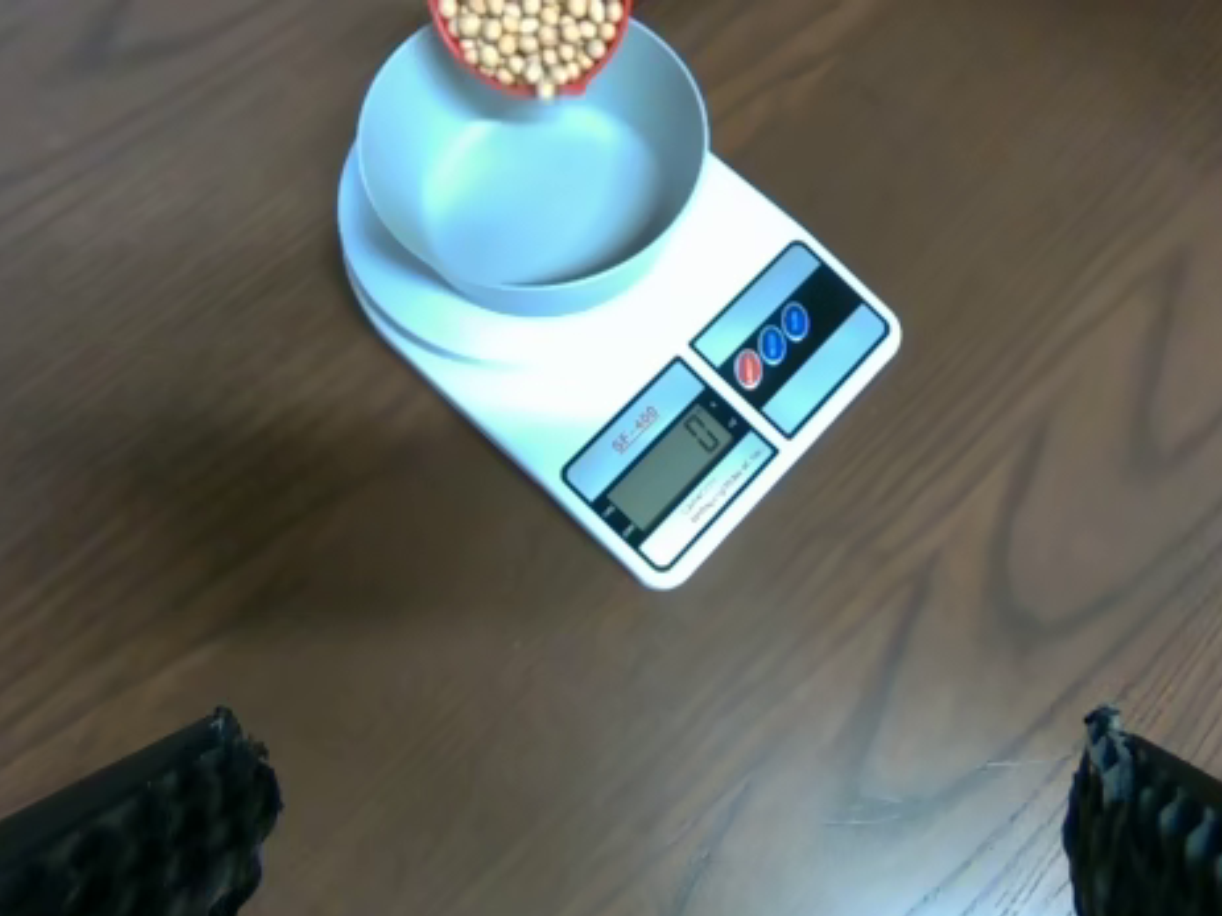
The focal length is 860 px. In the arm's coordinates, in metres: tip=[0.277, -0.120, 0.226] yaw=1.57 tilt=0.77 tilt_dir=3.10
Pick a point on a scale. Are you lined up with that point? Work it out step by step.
Scale: at (655, 399)
Spot straight below the gripper: (647, 760)
Gap right in the picture ≈ 0.001 m
Gap up in the picture ≈ 0.134 m
Picture right, in the arm's axes = (cos(yaw), sin(yaw)) = (cos(1.57), sin(1.57)) = (0.001, 1.000)
Picture up, in the arm's axes = (-sin(yaw), cos(yaw)) = (-1.000, 0.001)
Move = gap right × picture right + gap up × picture up = 0.001 × (0.001, 1.000) + 0.134 × (-1.000, 0.001) = (-0.134, 0.001) m
New position = tip + move = (0.277, -0.120) + (-0.134, 0.001) = (0.143, -0.119) m
Distance to move = √((-0.134)² + 0.001²) = 0.134 m
Lined up (within 0.02 m)? 0.134 ≥ 0.02, so no
